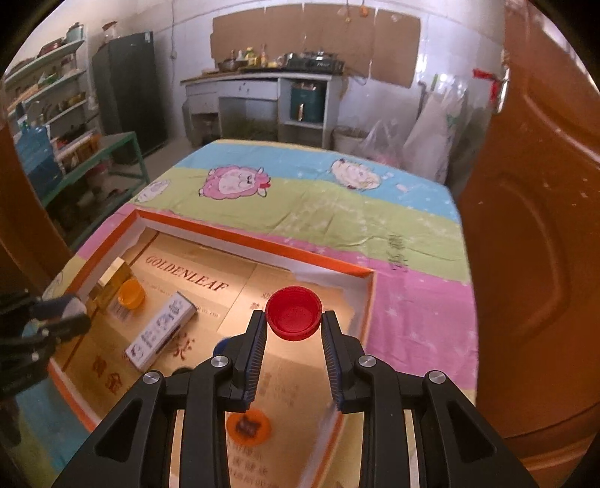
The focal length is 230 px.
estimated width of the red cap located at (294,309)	3.0cm
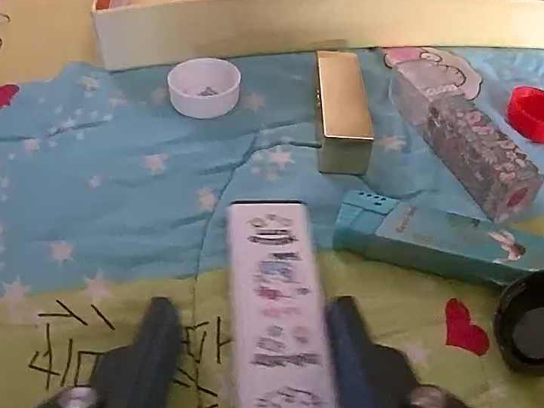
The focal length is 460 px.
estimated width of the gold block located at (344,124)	1.9cm
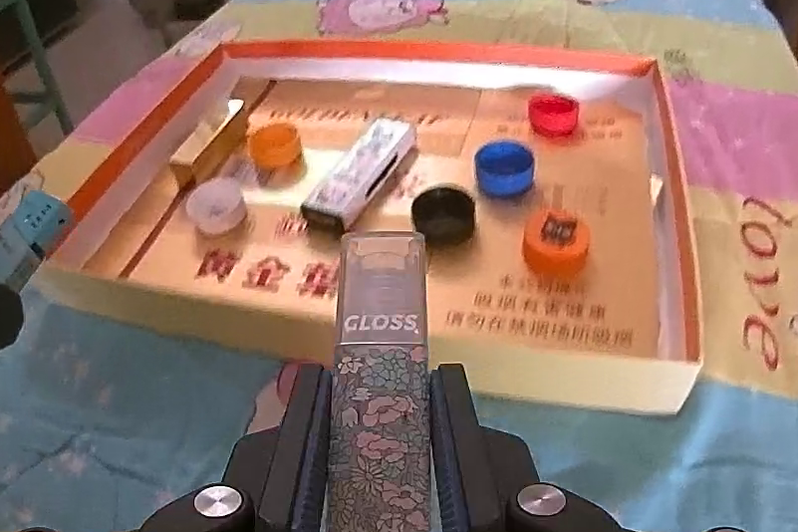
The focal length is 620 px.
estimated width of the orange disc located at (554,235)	2.9cm
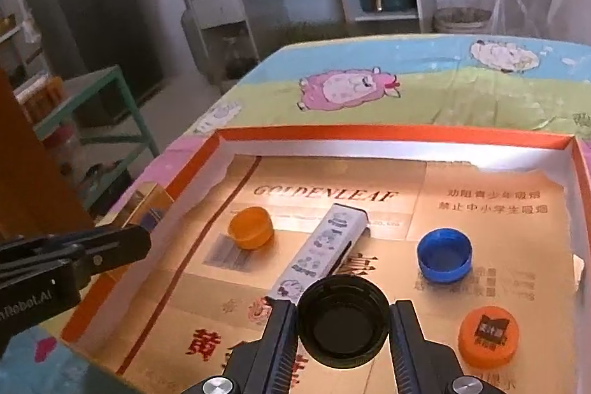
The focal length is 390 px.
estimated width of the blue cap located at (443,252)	3.0cm
